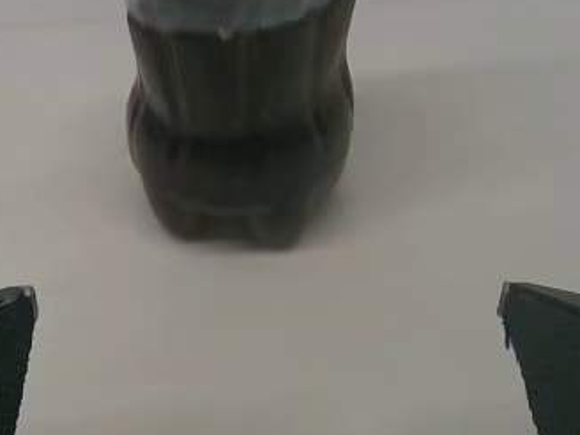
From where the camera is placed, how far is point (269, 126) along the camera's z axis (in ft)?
0.609

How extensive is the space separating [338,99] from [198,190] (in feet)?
0.160

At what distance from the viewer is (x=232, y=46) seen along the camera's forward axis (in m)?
0.167

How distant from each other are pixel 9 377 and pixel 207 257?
0.128 metres

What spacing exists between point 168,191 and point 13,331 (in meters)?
0.110

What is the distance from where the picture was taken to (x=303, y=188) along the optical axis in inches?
7.87

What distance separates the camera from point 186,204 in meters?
0.197

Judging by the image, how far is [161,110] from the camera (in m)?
0.186

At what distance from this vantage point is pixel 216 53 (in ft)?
0.550

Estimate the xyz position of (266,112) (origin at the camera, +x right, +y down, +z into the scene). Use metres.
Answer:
(-0.007, -0.027, 0.183)

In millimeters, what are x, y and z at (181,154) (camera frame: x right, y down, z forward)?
(-30, -17, 189)

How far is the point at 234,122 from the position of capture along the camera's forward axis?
0.597 ft

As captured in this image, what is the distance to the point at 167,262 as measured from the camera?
211mm

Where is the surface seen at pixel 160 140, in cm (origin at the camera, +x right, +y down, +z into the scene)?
(-3.6, -2.1, 19.1)

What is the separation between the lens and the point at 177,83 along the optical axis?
0.579 feet
